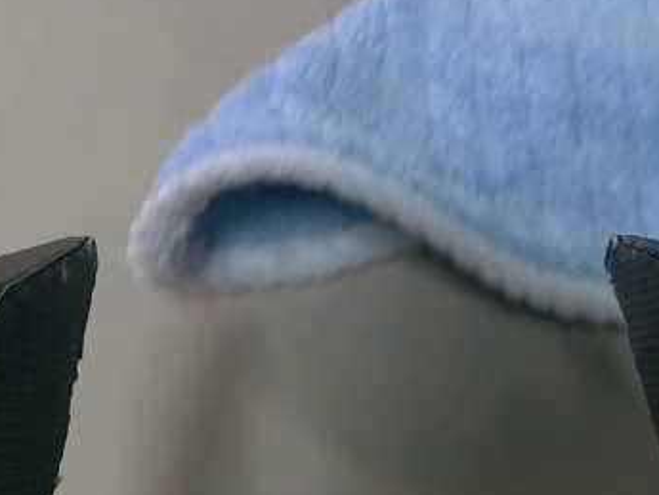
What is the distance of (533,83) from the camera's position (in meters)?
0.138

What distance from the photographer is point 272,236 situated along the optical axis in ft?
0.406

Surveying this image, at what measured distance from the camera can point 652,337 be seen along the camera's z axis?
97 millimetres

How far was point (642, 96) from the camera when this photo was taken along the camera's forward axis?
0.447ft

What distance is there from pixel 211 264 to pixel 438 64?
0.056 m

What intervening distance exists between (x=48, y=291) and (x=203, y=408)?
6.7cm

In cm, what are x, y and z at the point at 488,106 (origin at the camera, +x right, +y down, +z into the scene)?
(2.8, -2.5, 13.6)

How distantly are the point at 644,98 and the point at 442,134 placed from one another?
0.038 metres

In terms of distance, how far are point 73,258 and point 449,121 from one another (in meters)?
0.071

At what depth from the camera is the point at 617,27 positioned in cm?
14.4

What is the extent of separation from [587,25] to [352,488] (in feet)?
0.321

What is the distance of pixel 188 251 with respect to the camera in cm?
12.0

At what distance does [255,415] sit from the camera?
0.146m

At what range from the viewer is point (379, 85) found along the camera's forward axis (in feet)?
0.438

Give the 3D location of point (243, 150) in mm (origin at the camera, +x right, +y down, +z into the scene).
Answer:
(-13, -15, 112)

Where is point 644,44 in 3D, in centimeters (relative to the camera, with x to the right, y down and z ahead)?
(5.9, -3.8, 14.2)

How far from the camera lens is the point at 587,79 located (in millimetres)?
138
